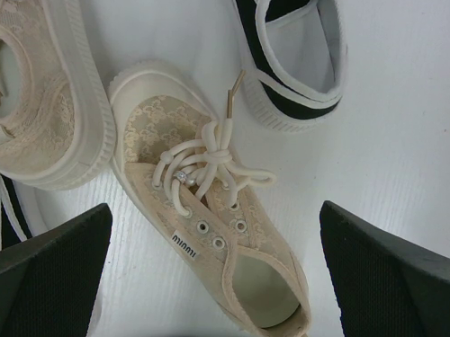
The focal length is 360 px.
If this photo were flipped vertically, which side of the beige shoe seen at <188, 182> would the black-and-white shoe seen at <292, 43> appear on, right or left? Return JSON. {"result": "right"}
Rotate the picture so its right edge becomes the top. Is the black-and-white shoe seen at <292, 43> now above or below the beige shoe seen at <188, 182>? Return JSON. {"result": "above"}
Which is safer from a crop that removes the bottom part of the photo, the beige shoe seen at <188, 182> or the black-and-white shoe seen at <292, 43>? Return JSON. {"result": "the black-and-white shoe"}
